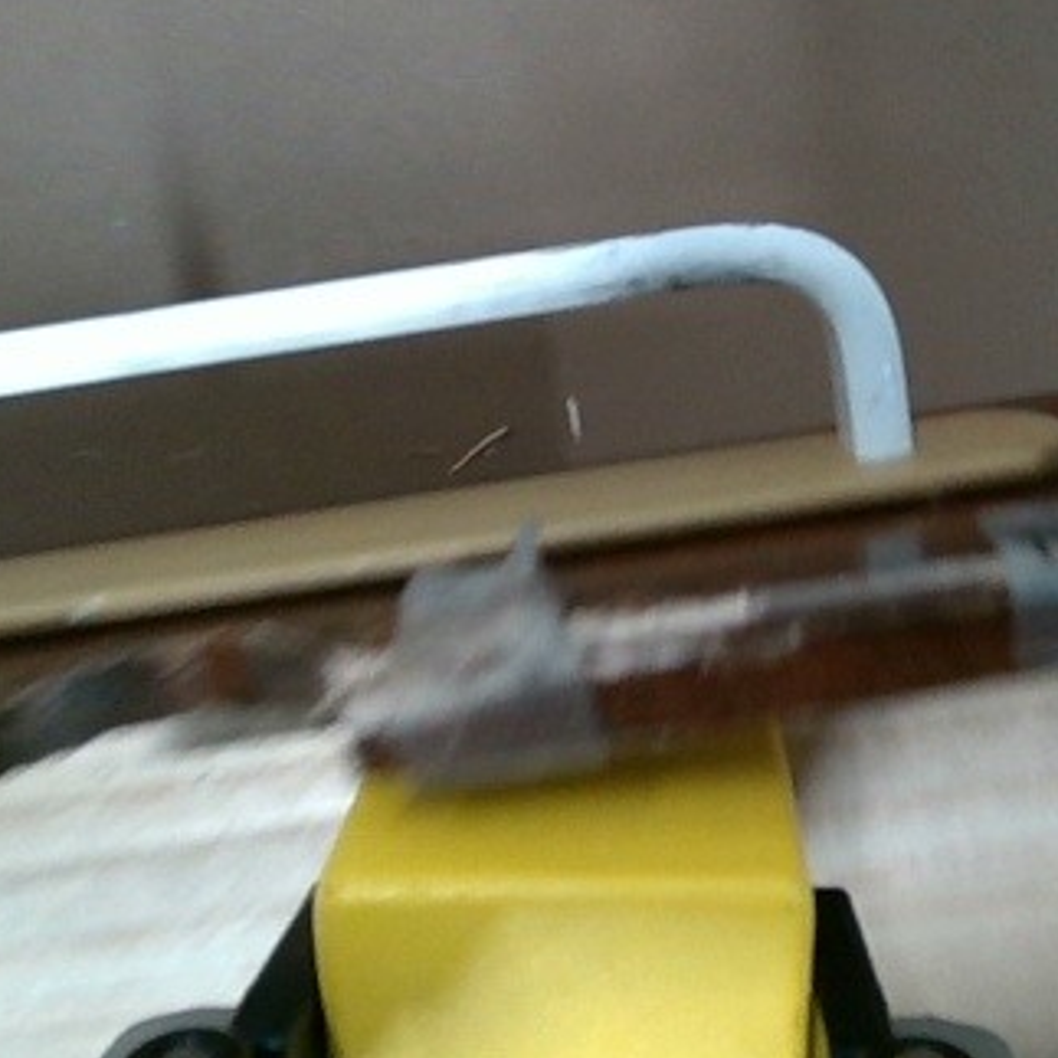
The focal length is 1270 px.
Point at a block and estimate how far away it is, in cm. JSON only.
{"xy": [571, 1013], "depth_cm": 12.5}
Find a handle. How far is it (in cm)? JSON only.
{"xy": [270, 335], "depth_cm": 14.5}
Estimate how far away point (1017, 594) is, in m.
0.12
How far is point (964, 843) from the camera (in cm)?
20.3
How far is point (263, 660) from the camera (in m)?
0.13
